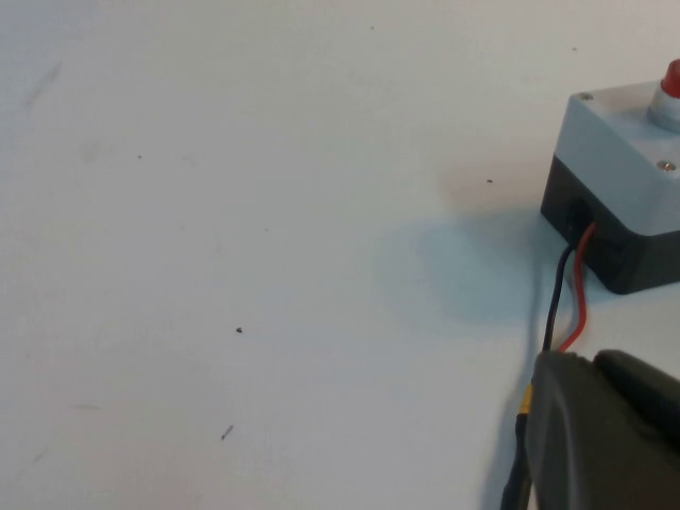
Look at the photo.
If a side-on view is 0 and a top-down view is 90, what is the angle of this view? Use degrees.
42
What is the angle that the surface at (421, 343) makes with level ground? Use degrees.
0
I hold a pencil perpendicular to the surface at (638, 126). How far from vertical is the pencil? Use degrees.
2
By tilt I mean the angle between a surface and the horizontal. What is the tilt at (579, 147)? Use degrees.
88
